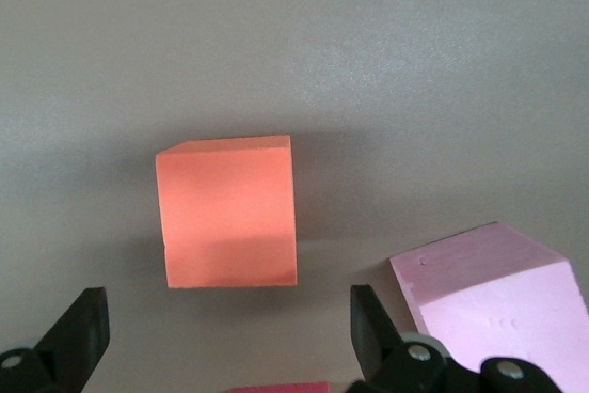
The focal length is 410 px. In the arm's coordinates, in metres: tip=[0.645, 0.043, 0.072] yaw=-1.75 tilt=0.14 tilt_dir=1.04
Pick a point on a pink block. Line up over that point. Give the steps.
Pink block: pixel (494, 300)
Going straight down, the gripper lands at: (238, 272)
Offset right in the picture ≈ 0.108 m
Offset up in the picture ≈ -0.009 m
Picture right, in the arm's axes = (cos(yaw), sin(yaw)) = (cos(-1.75), sin(-1.75)) = (-0.178, -0.984)
Picture up, in the arm's axes = (-sin(yaw), cos(yaw)) = (0.984, -0.178)
Move = offset right × picture right + offset up × picture up = 0.108 × (-0.178, -0.984) + (-0.009) × (0.984, -0.178) = (-0.028, -0.105) m
Target = tip + move = (0.645, 0.043) + (-0.028, -0.105) = (0.617, -0.062) m
Distance to move = √((-0.028)² + (-0.105)²) = 0.109 m
Lined up already (within 0.02 m)? 0.109 ≥ 0.02, so no
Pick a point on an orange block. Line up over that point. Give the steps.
Orange block: pixel (227, 213)
Going straight down, the gripper lands at: (238, 272)
Offset right in the picture ≈ -0.004 m
Offset up in the picture ≈ 0.028 m
Picture right, in the arm's axes = (cos(yaw), sin(yaw)) = (cos(-1.75), sin(-1.75)) = (-0.178, -0.984)
Picture up, in the arm's axes = (-sin(yaw), cos(yaw)) = (0.984, -0.178)
Move = offset right × picture right + offset up × picture up = -0.004 × (-0.178, -0.984) + 0.028 × (0.984, -0.178) = (0.028, -0.001) m
Target = tip + move = (0.645, 0.043) + (0.028, -0.001) = (0.673, 0.042) m
Distance to move = √(0.028² + (-0.001)²) = 0.028 m
Lined up already (within 0.02 m)? 0.028 ≥ 0.02, so no
